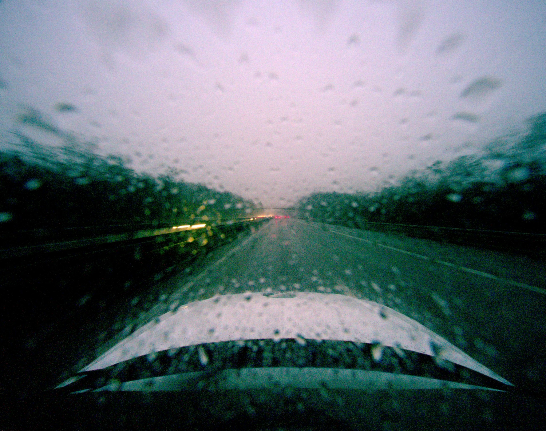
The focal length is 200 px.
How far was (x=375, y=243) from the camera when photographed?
35.7 ft

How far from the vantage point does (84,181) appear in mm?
36854

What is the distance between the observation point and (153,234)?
633 cm

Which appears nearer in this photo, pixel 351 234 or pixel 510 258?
pixel 510 258

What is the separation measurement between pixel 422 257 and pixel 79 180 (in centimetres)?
5032

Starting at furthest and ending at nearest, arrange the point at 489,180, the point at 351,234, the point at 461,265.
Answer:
the point at 489,180
the point at 351,234
the point at 461,265

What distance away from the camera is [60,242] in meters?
3.91

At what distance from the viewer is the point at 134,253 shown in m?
5.49

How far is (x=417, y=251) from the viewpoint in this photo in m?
8.24

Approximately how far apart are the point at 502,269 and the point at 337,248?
515 centimetres

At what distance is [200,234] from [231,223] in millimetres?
3189

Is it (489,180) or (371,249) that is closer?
(371,249)

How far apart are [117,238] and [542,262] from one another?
12.2 meters

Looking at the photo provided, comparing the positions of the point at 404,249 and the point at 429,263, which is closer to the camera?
the point at 429,263

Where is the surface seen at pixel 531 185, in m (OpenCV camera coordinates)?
(39.36, -4.40, 31.59)

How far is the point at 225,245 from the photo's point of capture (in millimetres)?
10961

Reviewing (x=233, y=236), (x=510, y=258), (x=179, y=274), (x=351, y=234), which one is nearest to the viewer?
(x=179, y=274)

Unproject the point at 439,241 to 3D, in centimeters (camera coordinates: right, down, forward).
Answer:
(879, 147, 1107)

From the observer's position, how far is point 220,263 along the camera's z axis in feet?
22.3

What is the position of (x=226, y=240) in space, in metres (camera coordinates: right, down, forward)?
(-3.00, 1.55, 12.12)

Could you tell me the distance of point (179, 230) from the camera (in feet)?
29.2

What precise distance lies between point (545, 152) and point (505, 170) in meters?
20.4

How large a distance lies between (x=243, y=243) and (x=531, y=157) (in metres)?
45.4
